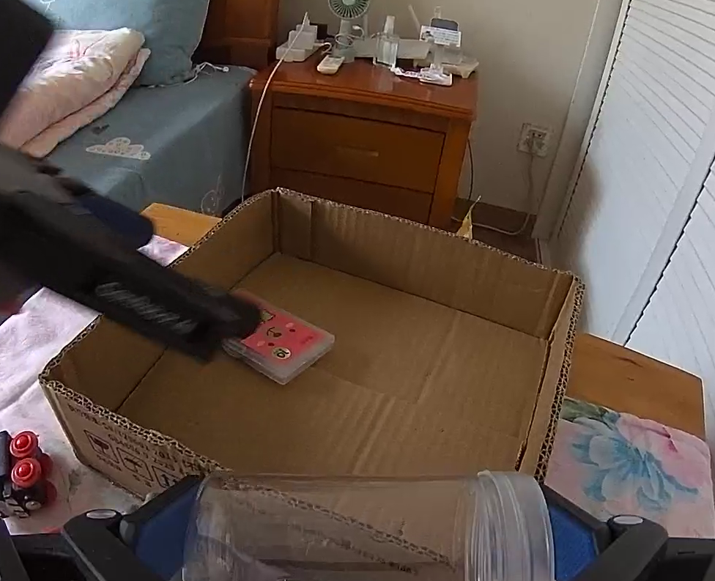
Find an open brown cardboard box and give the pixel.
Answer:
(541, 386)

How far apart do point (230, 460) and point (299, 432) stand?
0.045 meters

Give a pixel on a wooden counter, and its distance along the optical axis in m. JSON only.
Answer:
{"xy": [643, 371], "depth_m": 0.404}

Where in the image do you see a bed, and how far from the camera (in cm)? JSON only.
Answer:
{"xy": [152, 137], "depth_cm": 89.8}

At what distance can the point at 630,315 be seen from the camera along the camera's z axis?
0.783 metres

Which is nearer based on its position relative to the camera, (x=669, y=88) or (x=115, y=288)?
(x=115, y=288)

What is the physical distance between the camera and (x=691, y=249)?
621 mm

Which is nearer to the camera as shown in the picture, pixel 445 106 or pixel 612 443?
pixel 612 443

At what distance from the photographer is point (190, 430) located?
30.6 centimetres

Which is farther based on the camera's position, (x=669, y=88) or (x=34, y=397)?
(x=669, y=88)

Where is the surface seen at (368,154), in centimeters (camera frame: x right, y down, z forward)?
(2.4, -29.4, 115.7)

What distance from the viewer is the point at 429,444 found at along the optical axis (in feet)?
1.026

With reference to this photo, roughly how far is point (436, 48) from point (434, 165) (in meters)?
0.324

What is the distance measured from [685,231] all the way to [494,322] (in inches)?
16.78

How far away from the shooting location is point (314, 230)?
17.21 inches

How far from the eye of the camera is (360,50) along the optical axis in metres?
1.256

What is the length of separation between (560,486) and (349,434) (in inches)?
5.46

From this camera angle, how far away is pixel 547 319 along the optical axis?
0.396 meters

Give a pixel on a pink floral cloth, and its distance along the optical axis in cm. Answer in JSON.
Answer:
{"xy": [628, 459], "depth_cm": 32.7}

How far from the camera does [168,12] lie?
1.058m

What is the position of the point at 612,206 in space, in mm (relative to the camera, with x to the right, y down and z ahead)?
(538, -192, 1065)
